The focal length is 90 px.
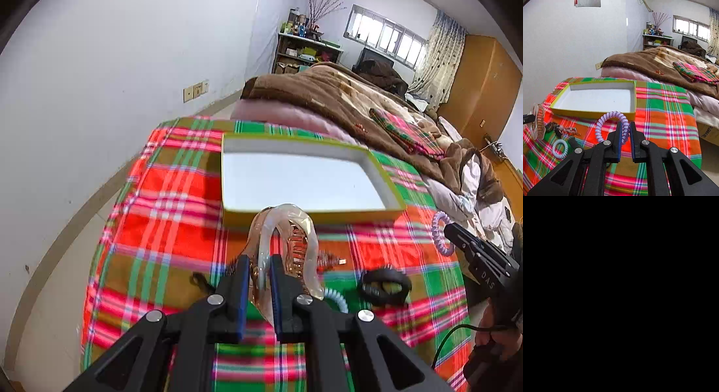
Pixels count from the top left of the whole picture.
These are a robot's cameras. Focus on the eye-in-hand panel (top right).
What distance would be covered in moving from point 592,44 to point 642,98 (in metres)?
1.124

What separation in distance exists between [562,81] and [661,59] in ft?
2.442

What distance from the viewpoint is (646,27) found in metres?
1.880

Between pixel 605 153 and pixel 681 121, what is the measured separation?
234 millimetres

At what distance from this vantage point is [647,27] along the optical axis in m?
1.877

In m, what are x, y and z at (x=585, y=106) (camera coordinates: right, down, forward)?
(-0.117, 0.026, 0.289)

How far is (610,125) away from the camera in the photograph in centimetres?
22.9

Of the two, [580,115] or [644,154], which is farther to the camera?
[580,115]

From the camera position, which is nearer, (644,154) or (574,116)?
(644,154)

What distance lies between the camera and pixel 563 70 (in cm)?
86.7

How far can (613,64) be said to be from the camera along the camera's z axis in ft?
1.821

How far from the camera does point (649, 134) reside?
199mm

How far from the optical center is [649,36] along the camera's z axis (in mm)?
1921

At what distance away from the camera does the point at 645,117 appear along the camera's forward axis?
23.8cm

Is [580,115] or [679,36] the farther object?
[679,36]

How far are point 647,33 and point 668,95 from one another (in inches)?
90.44

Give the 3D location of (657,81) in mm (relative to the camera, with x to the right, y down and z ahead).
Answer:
(193, -90, 465)
